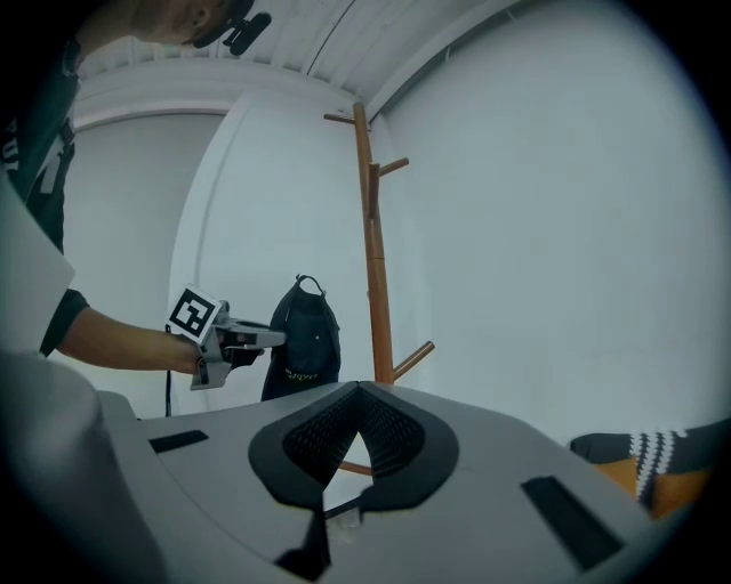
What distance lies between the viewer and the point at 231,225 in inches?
20.21

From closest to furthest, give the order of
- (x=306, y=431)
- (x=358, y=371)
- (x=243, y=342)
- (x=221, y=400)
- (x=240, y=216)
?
(x=306, y=431) → (x=243, y=342) → (x=221, y=400) → (x=240, y=216) → (x=358, y=371)

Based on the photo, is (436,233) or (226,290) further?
(436,233)

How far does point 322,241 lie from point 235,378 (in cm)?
61.1

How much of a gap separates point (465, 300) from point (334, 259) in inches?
22.33

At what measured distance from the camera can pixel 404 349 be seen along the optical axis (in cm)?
83.0

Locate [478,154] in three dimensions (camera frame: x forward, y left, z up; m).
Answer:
(0.524, -0.468, 0.580)

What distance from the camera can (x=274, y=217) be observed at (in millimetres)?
600

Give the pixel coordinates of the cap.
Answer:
[303,341]

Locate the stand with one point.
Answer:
(374, 251)

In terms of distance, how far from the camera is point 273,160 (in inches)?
23.99

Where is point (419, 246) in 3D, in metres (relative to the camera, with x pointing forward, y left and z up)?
(0.787, -0.259, 0.223)

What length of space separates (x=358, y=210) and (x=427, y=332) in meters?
0.68

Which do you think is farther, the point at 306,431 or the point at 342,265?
the point at 342,265

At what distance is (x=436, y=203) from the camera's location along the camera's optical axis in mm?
703

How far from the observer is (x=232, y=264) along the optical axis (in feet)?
1.67

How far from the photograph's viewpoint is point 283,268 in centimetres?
60.4

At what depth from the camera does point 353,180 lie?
818 mm

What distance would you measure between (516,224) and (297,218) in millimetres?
831
